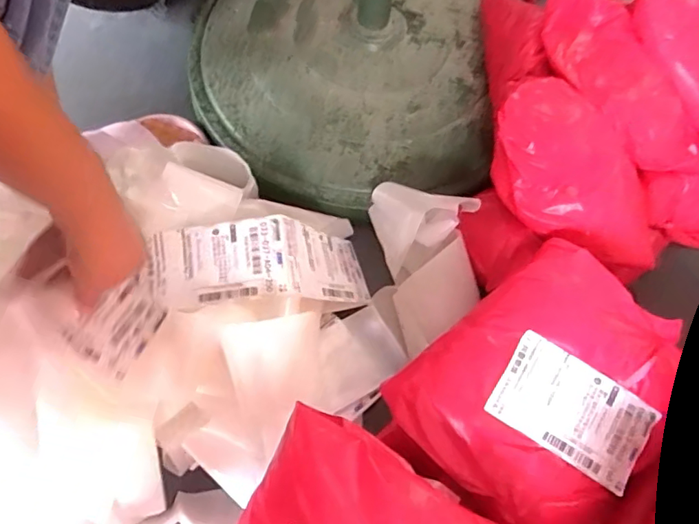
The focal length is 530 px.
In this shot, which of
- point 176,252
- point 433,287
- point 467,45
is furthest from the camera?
point 467,45

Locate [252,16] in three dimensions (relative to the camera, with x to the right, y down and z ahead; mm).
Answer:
(-118, -297, 640)

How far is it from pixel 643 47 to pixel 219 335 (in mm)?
498

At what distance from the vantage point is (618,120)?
51.5cm

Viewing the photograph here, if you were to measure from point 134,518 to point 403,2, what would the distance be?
61.5 centimetres

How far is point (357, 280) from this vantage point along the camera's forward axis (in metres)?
0.564

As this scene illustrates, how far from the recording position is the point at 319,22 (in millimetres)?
627

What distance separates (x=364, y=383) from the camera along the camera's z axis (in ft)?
1.702

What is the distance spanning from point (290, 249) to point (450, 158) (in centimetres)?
22.5

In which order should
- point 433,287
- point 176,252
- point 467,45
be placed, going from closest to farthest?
1. point 176,252
2. point 433,287
3. point 467,45

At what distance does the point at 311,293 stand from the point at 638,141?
351 millimetres

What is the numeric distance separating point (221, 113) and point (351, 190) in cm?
17.8

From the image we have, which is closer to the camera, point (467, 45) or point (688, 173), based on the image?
point (688, 173)

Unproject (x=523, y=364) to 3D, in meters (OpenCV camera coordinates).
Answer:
(0.142, 0.084, 0.430)

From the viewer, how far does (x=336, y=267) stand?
544 mm

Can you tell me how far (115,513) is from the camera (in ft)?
1.427

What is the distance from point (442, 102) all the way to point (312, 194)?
185 mm

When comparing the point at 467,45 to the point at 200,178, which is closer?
the point at 200,178

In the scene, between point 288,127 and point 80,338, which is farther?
point 288,127

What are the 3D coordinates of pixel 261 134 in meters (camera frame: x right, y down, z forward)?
(-0.100, -0.144, 0.596)

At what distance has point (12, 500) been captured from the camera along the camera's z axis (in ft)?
1.361

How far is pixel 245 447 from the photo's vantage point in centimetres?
44.5

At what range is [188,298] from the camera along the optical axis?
0.464 metres
